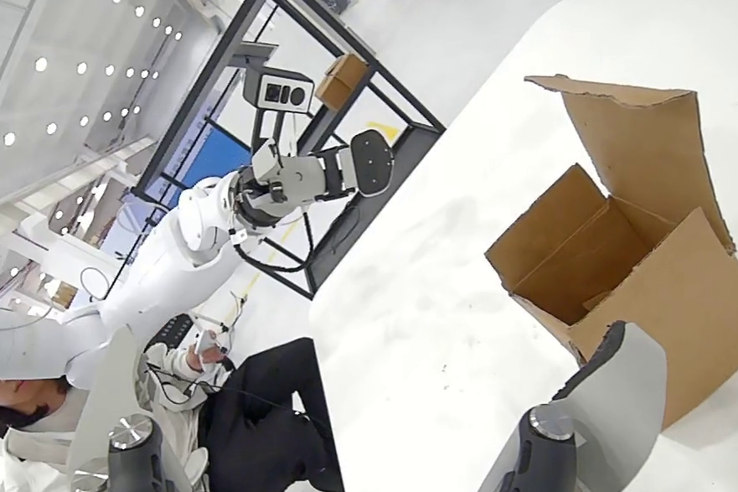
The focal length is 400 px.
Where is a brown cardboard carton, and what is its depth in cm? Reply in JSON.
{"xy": [581, 256], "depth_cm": 25.1}
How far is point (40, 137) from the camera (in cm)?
461.4
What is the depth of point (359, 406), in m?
0.467
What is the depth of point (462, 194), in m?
0.506
